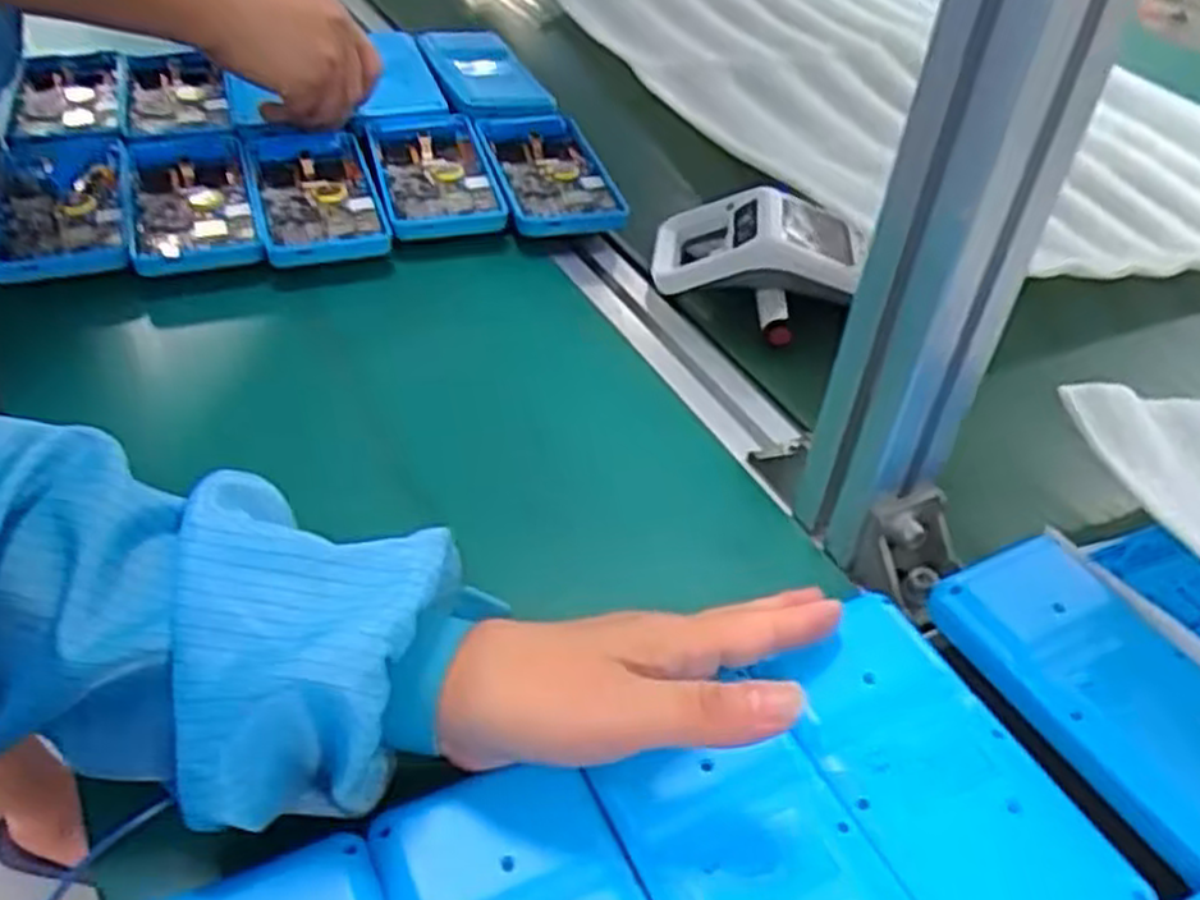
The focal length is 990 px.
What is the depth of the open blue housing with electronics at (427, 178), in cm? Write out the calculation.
Endpoints: (364, 126), (505, 229)
Physical span ≈ 11.5 cm
Span in the image = √((505 − 364)² + (229 − 126)²) = 175 px
Distance = focal length × physical span / span in the image = 990 × 11.5 / 175 = 65.1 cm
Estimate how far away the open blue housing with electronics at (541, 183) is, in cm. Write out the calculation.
Endpoints: (475, 121), (625, 222)
Physical span ≈ 12.2 cm
Span in the image = √((625 − 475)² + (222 − 121)²) = 181 px
Distance = focal length × physical span / span in the image = 990 × 12.2 / 181 = 66.7 cm
